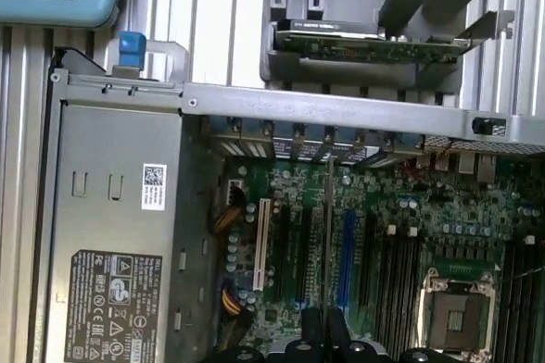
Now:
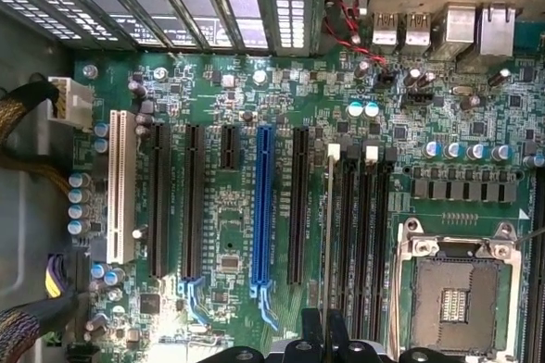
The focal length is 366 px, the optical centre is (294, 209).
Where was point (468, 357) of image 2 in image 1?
[462, 352]
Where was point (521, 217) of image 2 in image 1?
[496, 269]
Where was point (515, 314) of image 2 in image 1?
[491, 327]
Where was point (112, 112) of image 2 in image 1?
[261, 199]
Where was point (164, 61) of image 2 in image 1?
[288, 167]
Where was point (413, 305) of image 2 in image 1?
[431, 320]
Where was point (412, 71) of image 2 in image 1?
[437, 183]
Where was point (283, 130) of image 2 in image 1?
[358, 212]
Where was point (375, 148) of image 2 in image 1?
[416, 229]
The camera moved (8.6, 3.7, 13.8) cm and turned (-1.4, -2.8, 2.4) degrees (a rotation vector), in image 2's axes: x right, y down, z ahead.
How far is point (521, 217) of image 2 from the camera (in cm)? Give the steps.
Same point in image 1: (496, 269)
Lens distortion: small
Without the rotation = (496, 269) rotated by (1.4, 2.8, -2.4) degrees = (521, 252)
Disparity in y = 252 - 217 = 35 px
Pixels from centre = 252 - 209 = 43 px
Depth = (focal length * move down - pixels from centre * move ahead) / disparity = (366 * 3.7 - 43 * 13.8) / 35 = (1354.2 - 593.4) / 35 = 760.8 / 35 = 21.7 cm
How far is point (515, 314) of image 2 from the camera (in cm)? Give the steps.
Same point in image 1: (491, 327)
Lens distortion: small
Without the rotation = (491, 327) rotated by (1.4, 2.8, -2.4) degrees = (518, 312)
Disparity in x = 518 - 515 = 3 px, too small to triangulate
Depth by eye ≈ 21.7 cm
